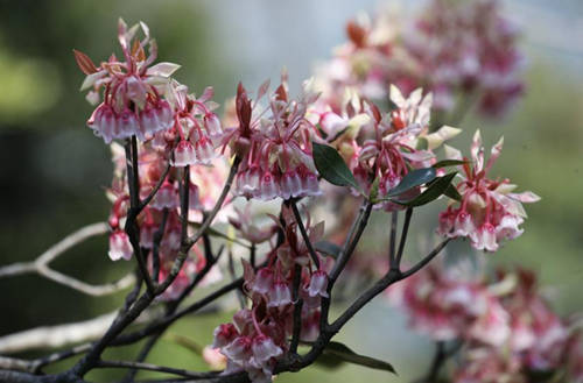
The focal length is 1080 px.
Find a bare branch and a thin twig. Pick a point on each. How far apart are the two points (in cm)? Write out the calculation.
Bare branch: pixel (154, 368), depth ≈ 38.2 cm
Thin twig: pixel (135, 210), depth ≈ 35.9 cm
Difference across the image ≈ 5.7 cm
Depth difference = 38.2 - 35.9 = 2.3 cm
Total distance = sqrt(difference across the image^2 + depth difference^2) = sqrt(5.7^2 + 2.3^2) = 6.1 cm
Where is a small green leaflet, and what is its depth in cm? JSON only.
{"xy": [351, 356], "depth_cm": 39.8}
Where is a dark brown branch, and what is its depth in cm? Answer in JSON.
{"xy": [161, 288], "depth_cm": 36.9}
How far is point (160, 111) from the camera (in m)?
0.355
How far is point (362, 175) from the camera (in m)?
0.395
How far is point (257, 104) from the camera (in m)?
0.381
